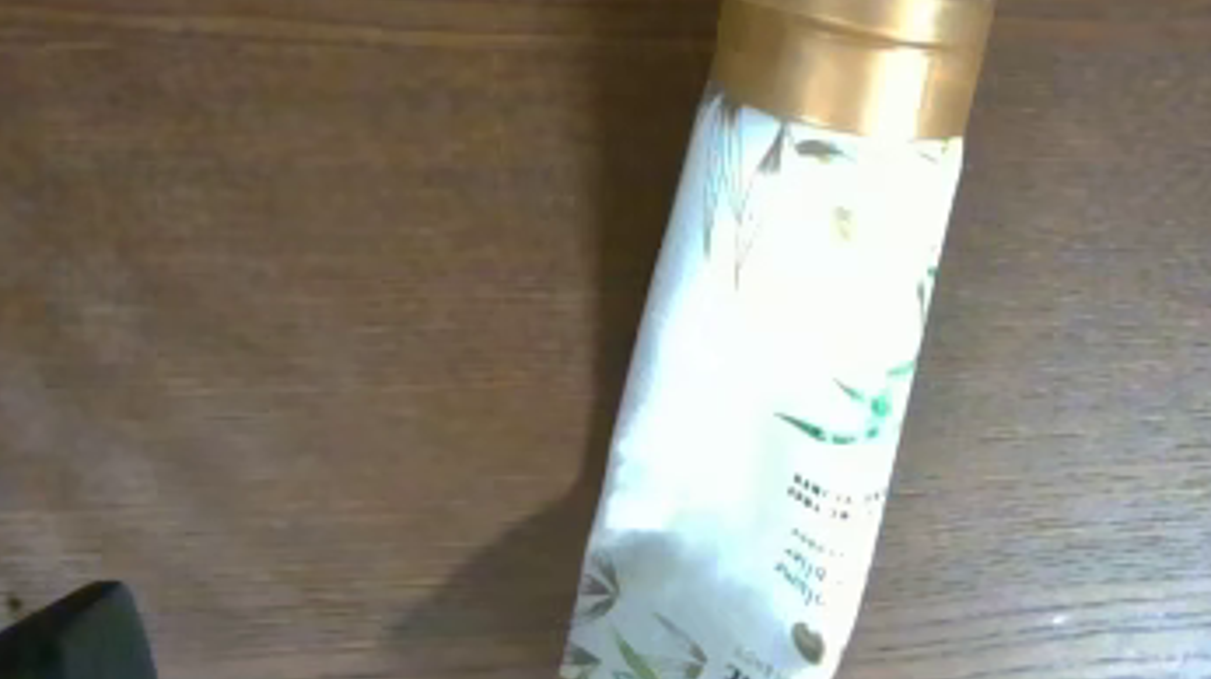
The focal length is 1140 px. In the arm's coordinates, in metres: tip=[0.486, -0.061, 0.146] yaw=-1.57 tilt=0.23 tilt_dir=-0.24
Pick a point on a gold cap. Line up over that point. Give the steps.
Gold cap: pixel (852, 43)
Going straight down, the gripper lands at: (679, 267)
Offset right in the image: about 0.028 m
Offset up in the image: about 0.043 m
Image right, in the arm's axes = (cos(yaw), sin(yaw)) = (cos(-1.57), sin(-1.57)) = (0.001, -1.000)
Image up, in the arm's axes = (-sin(yaw), cos(yaw)) = (1.000, 0.001)
Move = offset right * image right + offset up * image up = 0.028 * (0.001, -1.000) + 0.043 * (1.000, 0.001) = (0.043, -0.028) m
New position = tip + move = (0.486, -0.061) + (0.043, -0.028) = (0.529, -0.089) m
Length of the move = sqrt(0.043^2 + (-0.028)^2) = 0.051 m
Lined up already (within 0.02 m)? 0.051 >= 0.02, so no
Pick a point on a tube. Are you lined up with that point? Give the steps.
Tube: pixel (782, 323)
Going straight down, the gripper lands at: (679, 267)
Offset right in the image: about 0.018 m
Offset up in the image: about -0.007 m
Image right, in the arm's axes = (cos(yaw), sin(yaw)) = (cos(-1.57), sin(-1.57)) = (0.001, -1.000)
Image up, in the arm's axes = (-sin(yaw), cos(yaw)) = (1.000, 0.001)
Move = offset right * image right + offset up * image up = 0.018 * (0.001, -1.000) + (-0.007) * (1.000, 0.001) = (-0.007, -0.018) m
New position = tip + move = (0.486, -0.061) + (-0.007, -0.018) = (0.479, -0.079) m
Length of the move = sqrt((-0.007)^2 + (-0.018)^2) = 0.019 m
Lined up (within 0.02 m)? 0.019 < 0.02, so yes
